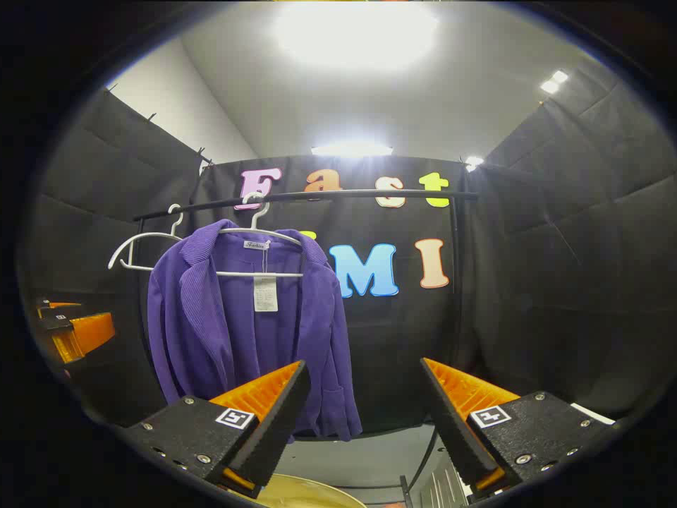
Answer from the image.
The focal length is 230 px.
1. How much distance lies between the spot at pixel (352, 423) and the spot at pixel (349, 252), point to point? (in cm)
90.5 centimeters
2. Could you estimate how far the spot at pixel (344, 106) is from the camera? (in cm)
209.1 centimeters
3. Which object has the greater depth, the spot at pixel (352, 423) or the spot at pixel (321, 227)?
The spot at pixel (321, 227)
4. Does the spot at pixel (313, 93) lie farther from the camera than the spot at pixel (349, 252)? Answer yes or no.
Yes
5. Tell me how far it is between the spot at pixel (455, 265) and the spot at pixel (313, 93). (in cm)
241.3 centimeters
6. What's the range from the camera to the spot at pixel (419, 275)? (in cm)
112.8 centimeters
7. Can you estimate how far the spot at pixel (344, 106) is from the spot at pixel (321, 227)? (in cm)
197.3 centimeters
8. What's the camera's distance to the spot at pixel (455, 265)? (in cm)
111.4 centimeters
